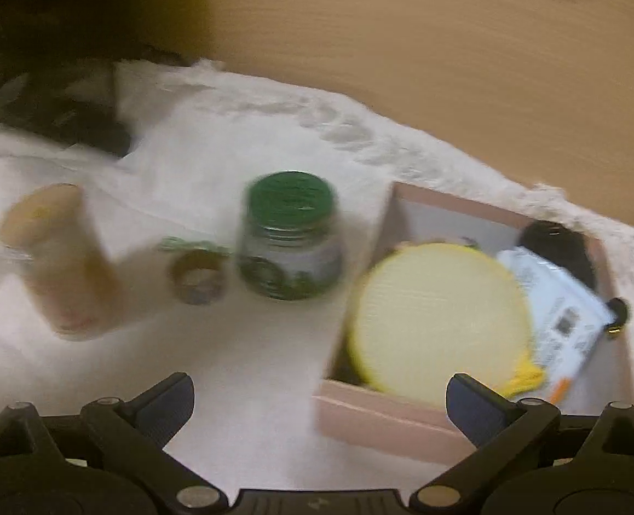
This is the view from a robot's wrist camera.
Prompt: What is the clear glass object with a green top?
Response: A jar

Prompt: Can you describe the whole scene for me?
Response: A robot gripper's two dark fingers reach in from the bottom of the view over a surface covered with a white cloth. On the cloth are a blurry container with a tan top, a small ring-shaped item, a glass jar and an open pinkish box holding a round pale yellow object and other items. A light wooden surface is visible behind the cloth.

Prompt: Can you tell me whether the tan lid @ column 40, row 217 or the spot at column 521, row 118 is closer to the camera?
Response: the tan lid @ column 40, row 217

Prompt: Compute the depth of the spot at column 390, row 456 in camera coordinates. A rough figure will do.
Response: around 22 cm

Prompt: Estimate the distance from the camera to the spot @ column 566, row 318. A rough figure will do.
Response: around 22 cm

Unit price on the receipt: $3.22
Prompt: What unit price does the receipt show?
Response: The receipt shows a unit price of $3.22.

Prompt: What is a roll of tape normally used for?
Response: Sticking or sealing things

